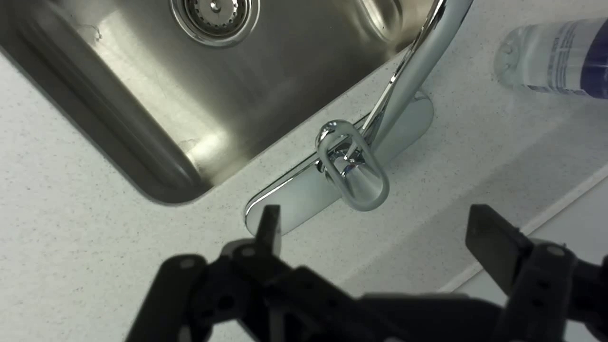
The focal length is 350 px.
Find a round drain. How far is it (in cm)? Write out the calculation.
Pixel: (216, 22)
Edges: (178, 23), (255, 23)
Size in the image = 255 - 178 = 77 px
Actual size ≈ 10.2 cm
Depth = focal length × actual size / size in the image = 350 × 10.2 / 77 = 46.4 cm
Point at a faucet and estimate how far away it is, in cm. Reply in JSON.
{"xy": [357, 147], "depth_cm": 27.2}
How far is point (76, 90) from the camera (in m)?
0.41
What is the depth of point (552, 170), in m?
0.47
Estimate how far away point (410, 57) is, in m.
0.27
